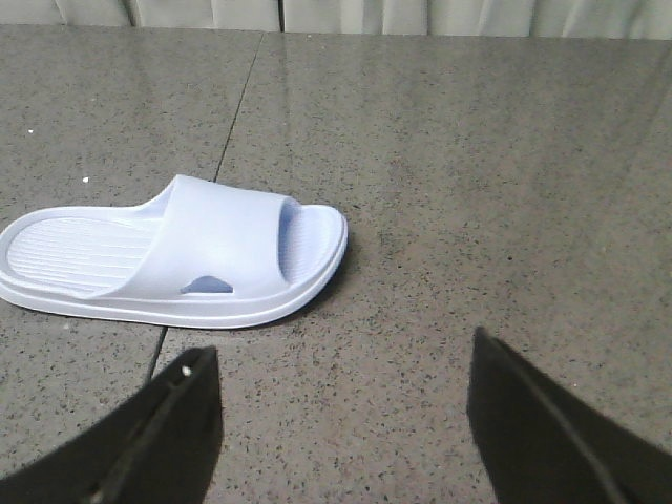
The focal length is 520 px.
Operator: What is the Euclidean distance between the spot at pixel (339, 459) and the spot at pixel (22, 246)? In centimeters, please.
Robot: 25.2 centimetres.
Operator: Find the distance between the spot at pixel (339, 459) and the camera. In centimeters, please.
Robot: 27.4 centimetres.
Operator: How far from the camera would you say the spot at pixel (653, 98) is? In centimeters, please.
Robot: 55.5 centimetres.
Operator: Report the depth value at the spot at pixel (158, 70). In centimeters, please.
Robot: 59.7 centimetres.
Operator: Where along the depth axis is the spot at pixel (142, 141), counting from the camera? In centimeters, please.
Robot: 49.1 centimetres.
